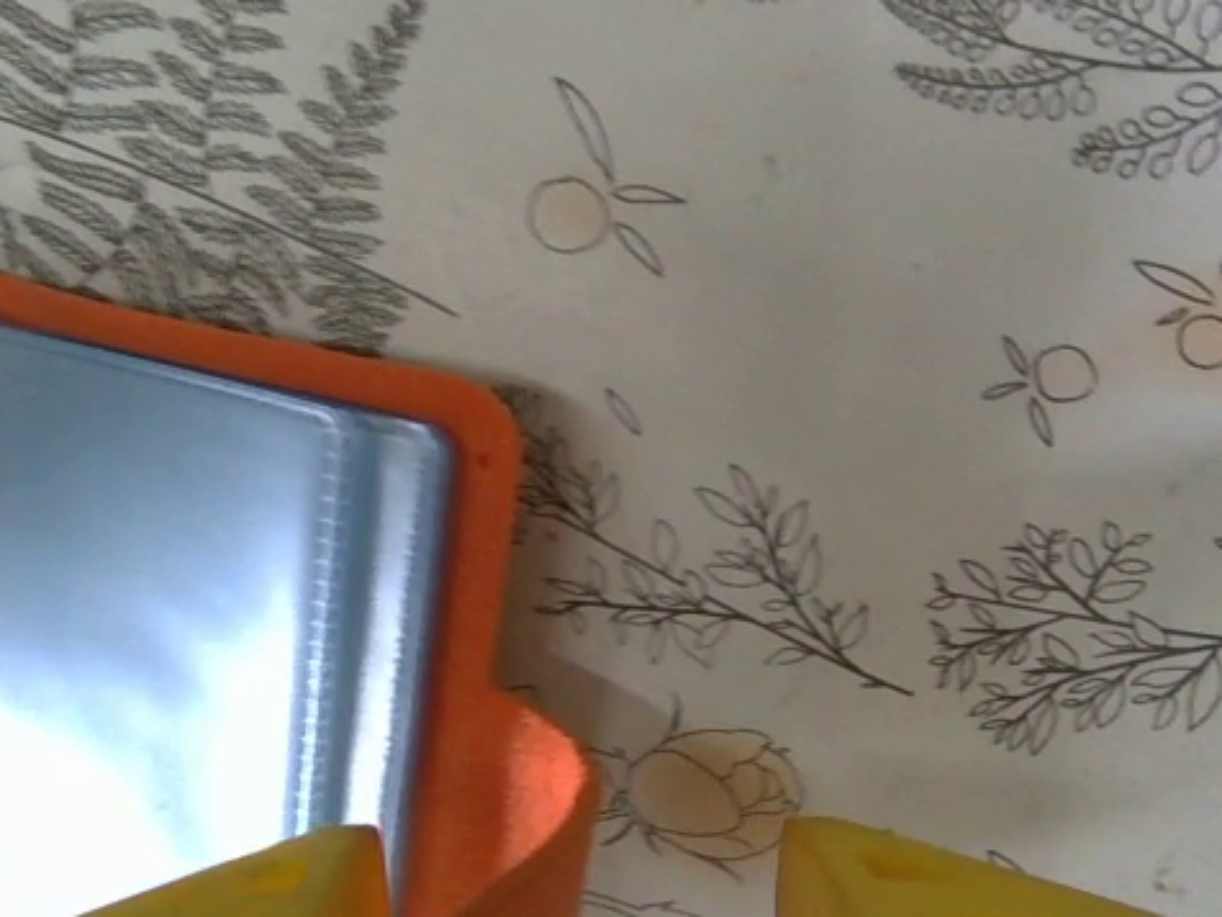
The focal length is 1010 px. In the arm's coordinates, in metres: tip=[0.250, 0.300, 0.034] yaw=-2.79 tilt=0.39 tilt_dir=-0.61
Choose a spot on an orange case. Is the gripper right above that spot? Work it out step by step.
Orange case: at (504, 787)
Spot straight below the gripper: (597, 844)
Gap right in the picture ≈ -0.012 m
Gap up in the picture ≈ 0.003 m
Picture right, in the arm's axes = (cos(yaw), sin(yaw)) = (cos(-2.79), sin(-2.79)) = (-0.939, -0.344)
Picture up, in the arm's axes = (-sin(yaw), cos(yaw)) = (0.344, -0.939)
Move = gap right * picture right + gap up * picture up = -0.012 * (-0.939, -0.344) + 0.003 * (0.344, -0.939) = (0.012, 0.001) m
Goal = tip + move = (0.250, 0.300) + (0.012, 0.001) = (0.262, 0.301) m
Length of the move = sqrt(0.012^2 + 0.001^2) = 0.012 m
Lined up (within 0.02 m)? 0.012 < 0.02, so yes
